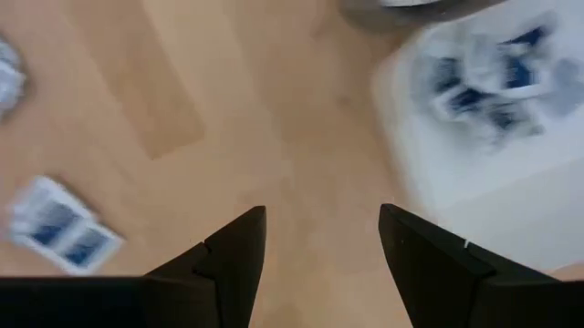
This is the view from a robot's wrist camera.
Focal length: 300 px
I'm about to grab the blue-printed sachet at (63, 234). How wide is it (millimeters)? The blue-printed sachet at (63, 234) is approximately 75 mm in width.
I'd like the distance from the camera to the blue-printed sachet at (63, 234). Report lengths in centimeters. From the lens, the blue-printed sachet at (63, 234) is about 22.0 cm away.
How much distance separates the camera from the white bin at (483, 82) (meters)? The white bin at (483, 82) appears at a camera distance of 0.201 m.
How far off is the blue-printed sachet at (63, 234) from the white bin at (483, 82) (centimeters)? The real-world distance between the white bin at (483, 82) and the blue-printed sachet at (63, 234) is approximately 32.3 cm.
